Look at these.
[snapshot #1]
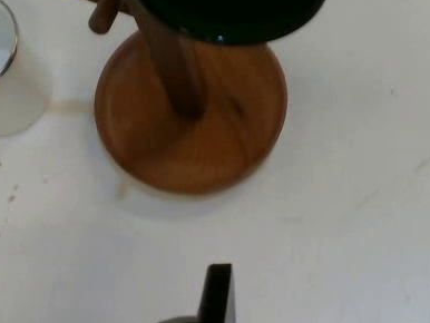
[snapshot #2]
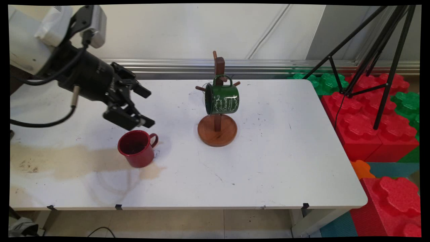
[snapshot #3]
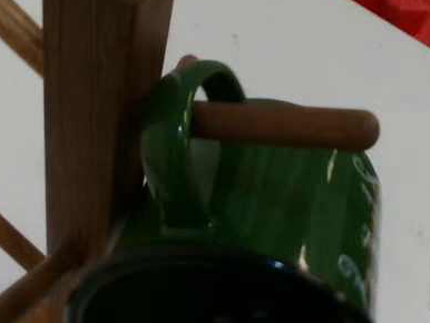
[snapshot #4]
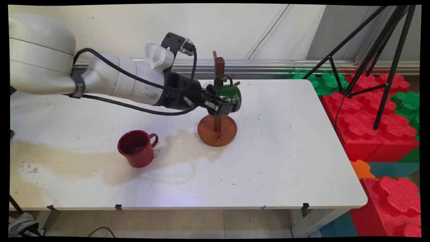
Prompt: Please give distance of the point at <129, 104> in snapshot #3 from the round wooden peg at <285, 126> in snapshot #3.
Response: 44 mm

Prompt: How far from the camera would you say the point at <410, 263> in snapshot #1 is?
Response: 471 mm

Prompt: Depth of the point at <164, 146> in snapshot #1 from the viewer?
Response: 517 mm

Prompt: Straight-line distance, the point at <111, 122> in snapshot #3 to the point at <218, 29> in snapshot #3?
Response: 459 mm

